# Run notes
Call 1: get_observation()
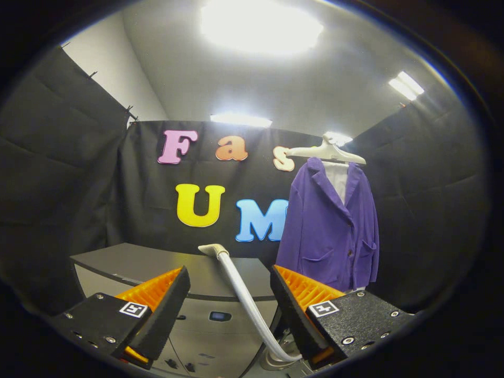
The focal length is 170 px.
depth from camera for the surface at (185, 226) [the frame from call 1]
Approx. 951 mm
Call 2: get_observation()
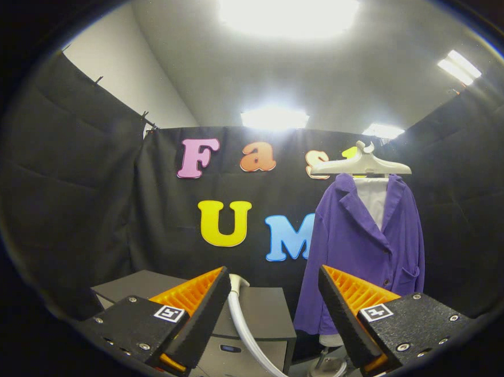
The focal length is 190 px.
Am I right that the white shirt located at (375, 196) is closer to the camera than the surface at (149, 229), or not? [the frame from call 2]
Yes
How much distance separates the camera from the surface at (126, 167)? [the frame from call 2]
Approx. 945 mm
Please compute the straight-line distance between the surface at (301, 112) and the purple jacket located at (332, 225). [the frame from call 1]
Approx. 2749 mm
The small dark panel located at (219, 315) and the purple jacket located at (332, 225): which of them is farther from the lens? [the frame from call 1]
The purple jacket
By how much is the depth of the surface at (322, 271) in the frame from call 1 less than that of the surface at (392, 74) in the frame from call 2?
885 mm
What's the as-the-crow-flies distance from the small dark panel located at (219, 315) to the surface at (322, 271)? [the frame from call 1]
Approx. 369 mm
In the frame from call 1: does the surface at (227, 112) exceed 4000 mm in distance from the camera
No
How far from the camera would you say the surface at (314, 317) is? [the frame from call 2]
Approx. 388 mm
